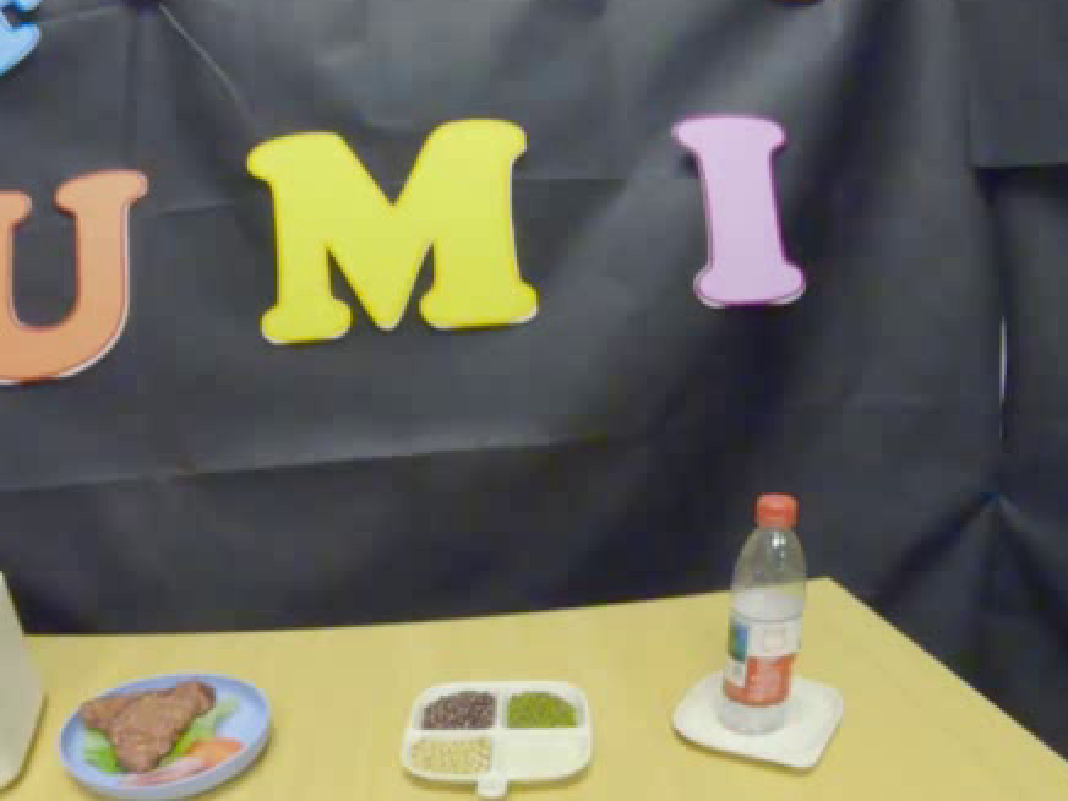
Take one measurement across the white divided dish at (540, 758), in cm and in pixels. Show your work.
Physical span ≈ 16.2 cm
Edge pixels: (402, 740), (591, 740)
Span in pixels = 591 − 402 = 189 px
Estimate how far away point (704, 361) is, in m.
1.018
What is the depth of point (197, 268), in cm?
91.5
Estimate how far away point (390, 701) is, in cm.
74.2
